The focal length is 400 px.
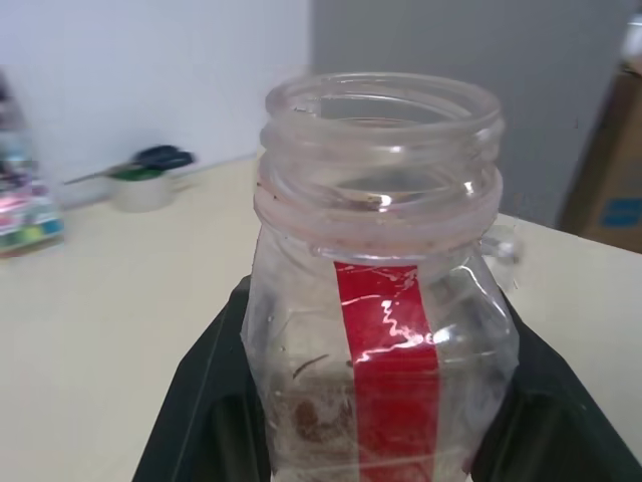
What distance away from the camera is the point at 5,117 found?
40.7 cm

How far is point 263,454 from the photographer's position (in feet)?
0.216

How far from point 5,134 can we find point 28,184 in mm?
55

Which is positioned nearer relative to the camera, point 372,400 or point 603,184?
point 372,400

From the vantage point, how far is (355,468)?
0.065 meters

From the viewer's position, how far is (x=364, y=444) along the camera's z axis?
63mm

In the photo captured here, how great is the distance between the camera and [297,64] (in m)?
0.764

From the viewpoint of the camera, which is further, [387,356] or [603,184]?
[603,184]

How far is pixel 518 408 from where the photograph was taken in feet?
0.201

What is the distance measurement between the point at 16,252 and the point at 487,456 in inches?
19.48

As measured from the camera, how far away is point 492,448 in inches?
2.55

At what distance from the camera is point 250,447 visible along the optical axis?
6.4 cm

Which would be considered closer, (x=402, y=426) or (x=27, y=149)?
(x=402, y=426)

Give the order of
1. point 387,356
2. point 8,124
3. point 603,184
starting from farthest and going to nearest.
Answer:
point 603,184
point 8,124
point 387,356

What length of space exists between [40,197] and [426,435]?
1.594 ft

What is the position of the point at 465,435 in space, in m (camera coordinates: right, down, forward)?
(0.023, 0.031, 0.063)

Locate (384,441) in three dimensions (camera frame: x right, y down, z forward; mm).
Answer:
(10, 32, 62)

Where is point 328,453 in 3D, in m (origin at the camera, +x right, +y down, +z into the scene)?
(0.001, 0.035, 0.064)

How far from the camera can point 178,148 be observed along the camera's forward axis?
22.15 inches

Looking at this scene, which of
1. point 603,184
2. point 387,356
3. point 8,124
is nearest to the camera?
point 387,356

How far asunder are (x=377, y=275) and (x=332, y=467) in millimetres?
33

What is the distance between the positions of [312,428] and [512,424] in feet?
0.105
